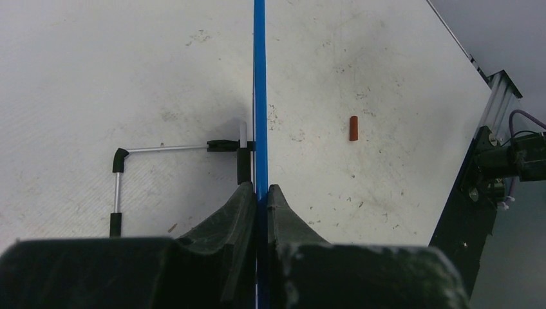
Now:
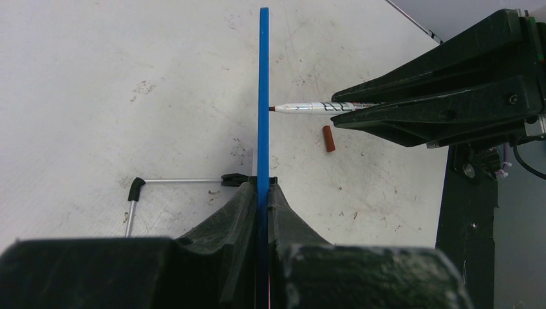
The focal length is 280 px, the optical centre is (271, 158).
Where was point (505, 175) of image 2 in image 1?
[506, 208]
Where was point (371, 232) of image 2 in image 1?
[372, 223]
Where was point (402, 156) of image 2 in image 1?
[416, 163]
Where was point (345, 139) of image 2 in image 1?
[368, 133]
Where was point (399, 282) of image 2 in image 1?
on the gripper
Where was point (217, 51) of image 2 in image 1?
[272, 21]
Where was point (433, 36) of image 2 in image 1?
[472, 61]
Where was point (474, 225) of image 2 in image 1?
[465, 244]
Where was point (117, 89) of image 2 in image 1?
[177, 30]
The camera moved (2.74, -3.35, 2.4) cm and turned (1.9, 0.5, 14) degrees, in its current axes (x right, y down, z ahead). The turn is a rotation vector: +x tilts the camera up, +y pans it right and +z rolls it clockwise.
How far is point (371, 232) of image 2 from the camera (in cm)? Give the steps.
In image 1: (372, 223)
Lens distortion: small
Corrected for the turn = (372, 223) rotated by (-1.9, -0.5, -14) degrees = (384, 206)
Disparity in y = 206 − 232 = -26 px
Pixels from centre = 206 − 158 = 48 px
Depth = (focal length × move down − pixels from centre × move ahead) ÷ disparity = (280 × (-3.35) − 48 × 2.4) ÷ (-26) = (-938 − 115.2) ÷ (-26) = -1053.2 ÷ (-26) = 40.5 cm
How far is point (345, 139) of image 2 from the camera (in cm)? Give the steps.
In image 1: (368, 133)
Lens distortion: small
Corrected for the turn = (368, 133) rotated by (-1.9, -0.5, -14) degrees = (357, 120)
Disparity in y = 120 − 139 = -19 px
Pixels from centre = 120 − 158 = -38 px
Depth = (focal length × move down − pixels from centre × move ahead) ÷ disparity = (280 × (-3.35) − (-38) × 2.4) ÷ (-19) = (-938 − (-91.2)) ÷ (-19) = -846.8 ÷ (-19) = 44.6 cm
